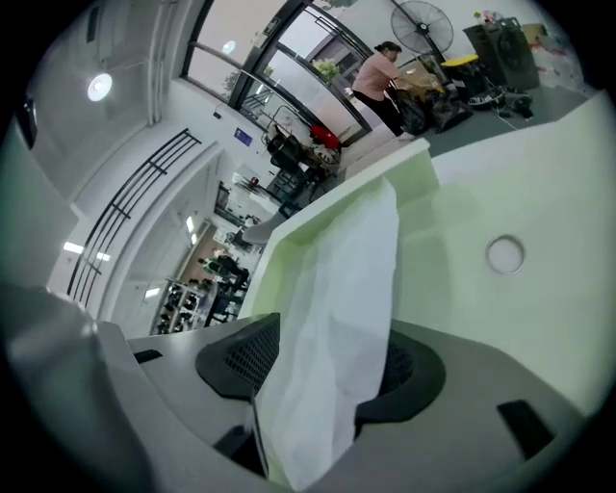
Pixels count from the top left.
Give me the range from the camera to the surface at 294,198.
about 3.54 m
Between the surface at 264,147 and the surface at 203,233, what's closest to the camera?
the surface at 264,147
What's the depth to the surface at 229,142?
about 2.83 m
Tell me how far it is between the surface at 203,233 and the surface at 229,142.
about 3.73 m
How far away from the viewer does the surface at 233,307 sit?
about 2.82 m
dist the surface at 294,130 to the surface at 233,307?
about 3.81 m
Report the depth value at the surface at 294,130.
about 2.27 m
